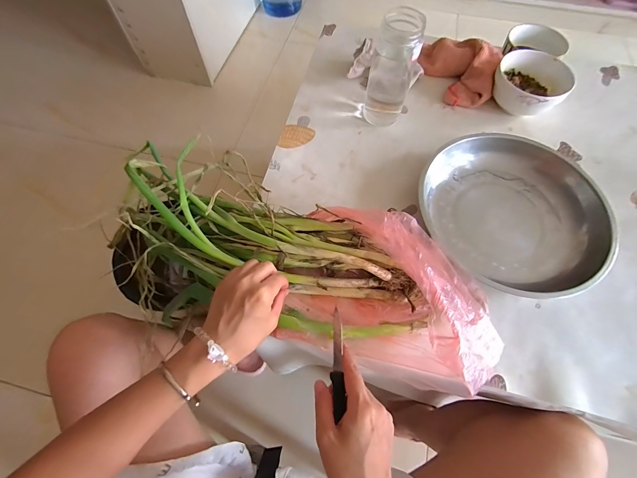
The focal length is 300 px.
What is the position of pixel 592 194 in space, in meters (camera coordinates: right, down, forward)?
(0.401, -0.066, 0.438)

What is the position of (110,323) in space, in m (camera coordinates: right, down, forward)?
(-0.305, 0.124, 0.439)

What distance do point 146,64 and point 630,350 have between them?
5.328ft

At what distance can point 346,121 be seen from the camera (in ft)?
1.83

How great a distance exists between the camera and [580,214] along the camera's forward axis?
437 millimetres

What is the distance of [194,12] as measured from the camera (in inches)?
42.42

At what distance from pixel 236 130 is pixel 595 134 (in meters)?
1.04

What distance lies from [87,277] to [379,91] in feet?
7.83

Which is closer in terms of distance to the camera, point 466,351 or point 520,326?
point 466,351

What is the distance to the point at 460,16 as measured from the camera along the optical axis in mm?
1548

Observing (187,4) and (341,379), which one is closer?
(341,379)

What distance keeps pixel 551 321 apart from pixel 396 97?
416 mm

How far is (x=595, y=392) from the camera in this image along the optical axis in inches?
14.55

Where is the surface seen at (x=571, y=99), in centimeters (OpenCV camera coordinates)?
(48.7, -26.9, 57.6)

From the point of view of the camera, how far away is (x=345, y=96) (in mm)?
580

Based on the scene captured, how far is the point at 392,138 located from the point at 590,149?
356 mm

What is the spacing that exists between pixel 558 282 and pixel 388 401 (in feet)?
1.64

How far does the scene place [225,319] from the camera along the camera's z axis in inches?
12.41

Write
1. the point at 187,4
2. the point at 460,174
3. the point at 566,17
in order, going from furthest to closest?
the point at 566,17 > the point at 187,4 > the point at 460,174

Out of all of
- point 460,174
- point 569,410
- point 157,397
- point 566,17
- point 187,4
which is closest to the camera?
point 157,397

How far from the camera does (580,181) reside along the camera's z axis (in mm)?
449

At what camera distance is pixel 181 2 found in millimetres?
1012

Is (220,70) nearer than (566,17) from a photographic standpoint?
Yes
